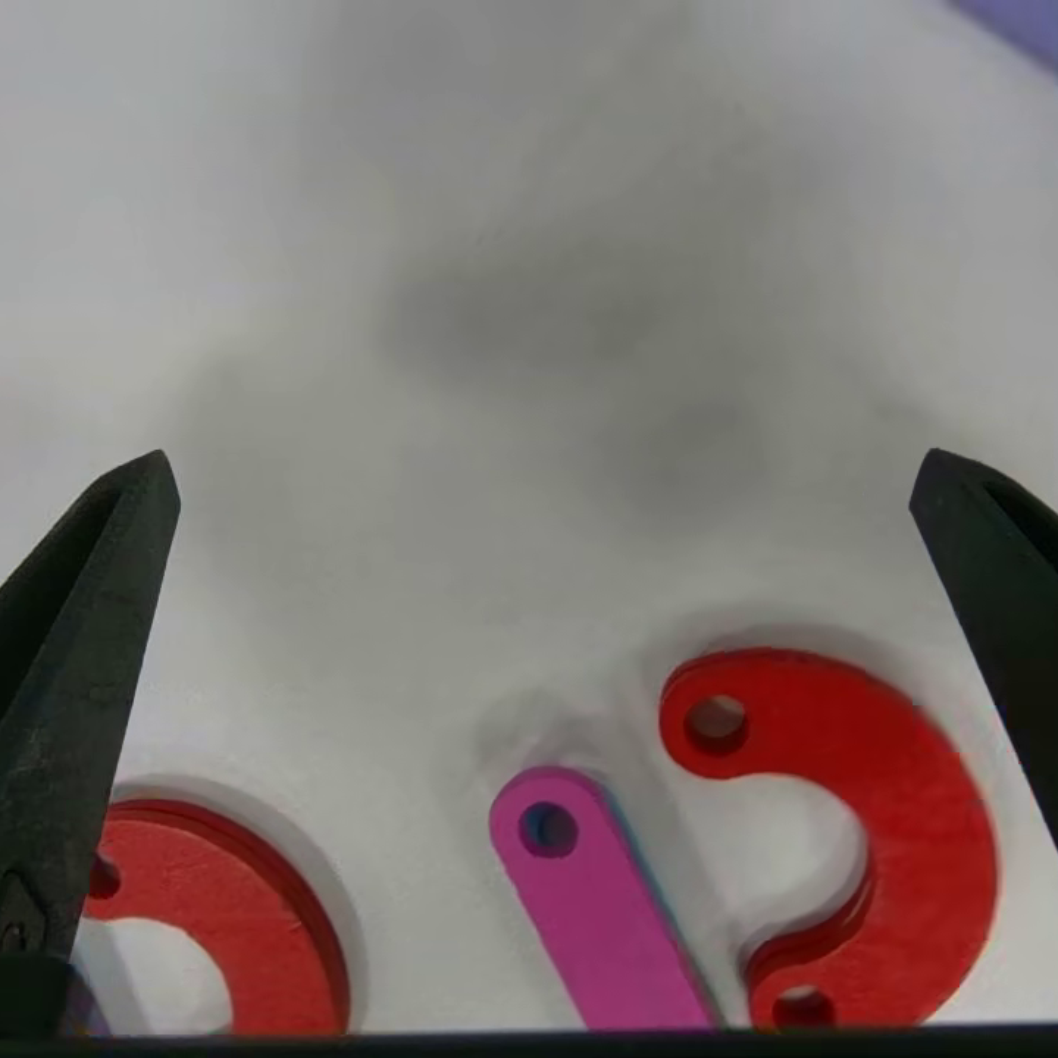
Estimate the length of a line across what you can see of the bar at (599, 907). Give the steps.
True size ≈ 2.1 cm
Edge pixels: (539, 937), (652, 882)
Size in pixels = √((652 − 539)² + (937 − 882)²) = 126 px
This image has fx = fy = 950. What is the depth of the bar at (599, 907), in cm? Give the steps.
Distance from the camera = focal length × true size / size in pixels = 950 × 2.1 / 126 = 15.8 cm
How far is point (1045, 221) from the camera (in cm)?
13.5
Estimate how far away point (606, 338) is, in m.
0.149
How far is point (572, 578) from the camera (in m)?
0.156
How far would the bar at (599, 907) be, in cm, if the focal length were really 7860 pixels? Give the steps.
Distance from the camera = focal length × true size / size in pixels = 7860 × 2.1 / 126 = 131.0 cm
